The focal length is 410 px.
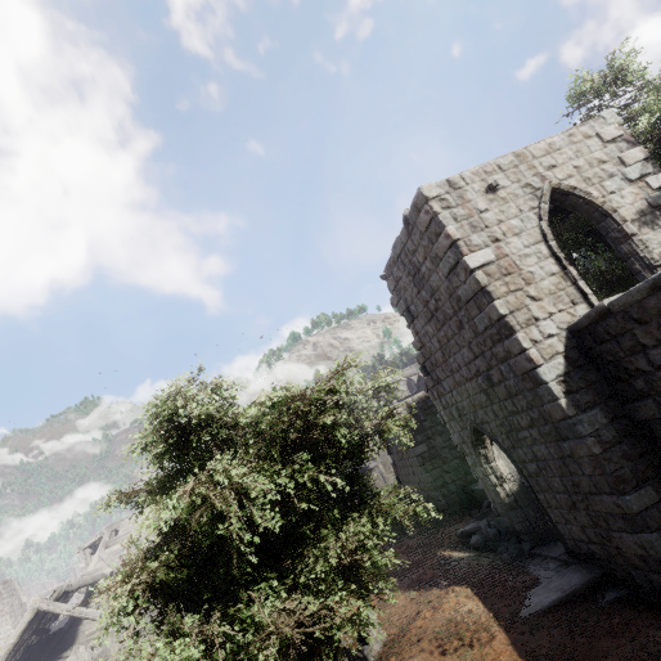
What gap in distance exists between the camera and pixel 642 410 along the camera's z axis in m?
8.56

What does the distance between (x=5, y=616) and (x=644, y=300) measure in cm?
4806

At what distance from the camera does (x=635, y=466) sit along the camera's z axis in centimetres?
856

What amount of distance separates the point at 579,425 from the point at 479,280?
12.0 feet

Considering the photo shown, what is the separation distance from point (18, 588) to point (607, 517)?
2007 inches

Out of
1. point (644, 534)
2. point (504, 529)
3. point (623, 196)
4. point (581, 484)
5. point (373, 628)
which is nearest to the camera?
point (373, 628)

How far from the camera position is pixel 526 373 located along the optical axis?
9548 millimetres

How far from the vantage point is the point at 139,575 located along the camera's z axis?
5.72m

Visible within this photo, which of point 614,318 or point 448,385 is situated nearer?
point 614,318

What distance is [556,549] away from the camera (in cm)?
1161

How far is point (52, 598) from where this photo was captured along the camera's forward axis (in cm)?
1721

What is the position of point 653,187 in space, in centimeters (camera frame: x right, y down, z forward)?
(792, -346, 1118)

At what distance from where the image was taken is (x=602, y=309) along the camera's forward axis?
28.0ft

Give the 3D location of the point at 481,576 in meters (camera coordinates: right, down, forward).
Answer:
(4.18, 6.93, 11.36)

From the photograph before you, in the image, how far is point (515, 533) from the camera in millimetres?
12999

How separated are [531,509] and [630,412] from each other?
5.26 metres

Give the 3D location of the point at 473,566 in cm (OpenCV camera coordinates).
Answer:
(425, 712, 1219)

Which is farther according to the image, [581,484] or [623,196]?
[623,196]

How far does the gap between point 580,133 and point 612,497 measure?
29.7 feet

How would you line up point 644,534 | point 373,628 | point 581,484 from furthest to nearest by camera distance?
point 581,484
point 644,534
point 373,628

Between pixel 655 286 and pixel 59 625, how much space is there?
5060 centimetres

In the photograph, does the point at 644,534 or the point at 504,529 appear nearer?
the point at 644,534

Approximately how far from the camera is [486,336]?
1037 centimetres
